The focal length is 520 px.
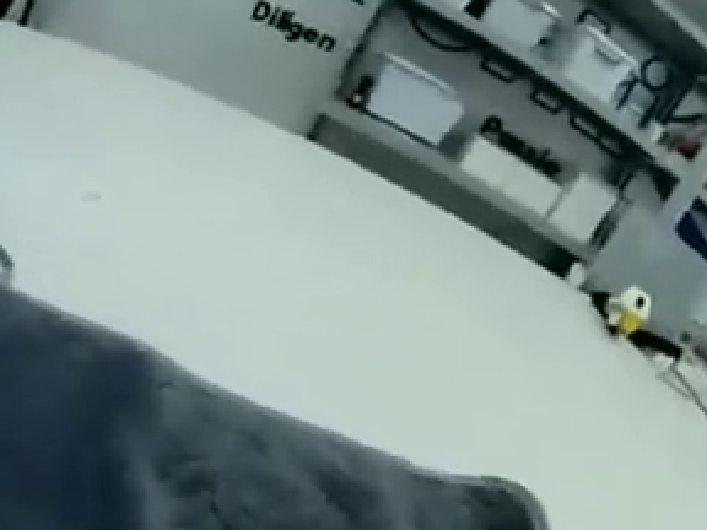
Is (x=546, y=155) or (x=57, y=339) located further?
(x=546, y=155)

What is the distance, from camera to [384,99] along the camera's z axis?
84.06 inches

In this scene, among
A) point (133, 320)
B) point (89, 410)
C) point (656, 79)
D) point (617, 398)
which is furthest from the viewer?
point (656, 79)

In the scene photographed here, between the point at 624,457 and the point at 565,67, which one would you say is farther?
the point at 565,67

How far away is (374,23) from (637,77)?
4.535 ft

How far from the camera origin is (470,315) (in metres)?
0.57

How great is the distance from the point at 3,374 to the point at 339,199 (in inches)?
21.59

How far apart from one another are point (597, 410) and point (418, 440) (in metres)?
0.29

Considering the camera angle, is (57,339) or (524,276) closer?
(57,339)

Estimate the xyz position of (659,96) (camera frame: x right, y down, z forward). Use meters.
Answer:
(1.603, -0.983, 2.364)

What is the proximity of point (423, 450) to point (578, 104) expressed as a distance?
100.34 inches

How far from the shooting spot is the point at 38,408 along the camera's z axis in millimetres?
190

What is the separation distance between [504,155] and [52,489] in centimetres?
221.5

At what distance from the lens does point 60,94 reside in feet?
1.93

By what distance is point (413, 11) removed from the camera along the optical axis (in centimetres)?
229.8

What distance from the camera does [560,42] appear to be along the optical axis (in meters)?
1.88

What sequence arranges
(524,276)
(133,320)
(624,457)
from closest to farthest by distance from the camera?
(133,320) < (624,457) < (524,276)

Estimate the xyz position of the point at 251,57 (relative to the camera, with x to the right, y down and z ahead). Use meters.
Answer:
(-0.518, -1.050, 2.429)

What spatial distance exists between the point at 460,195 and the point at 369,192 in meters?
1.76

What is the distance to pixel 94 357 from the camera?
0.23m

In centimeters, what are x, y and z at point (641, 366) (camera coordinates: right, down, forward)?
(48.7, 16.0, 77.0)

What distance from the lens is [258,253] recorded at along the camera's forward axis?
449 millimetres

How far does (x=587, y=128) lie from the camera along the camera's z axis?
245.1 centimetres
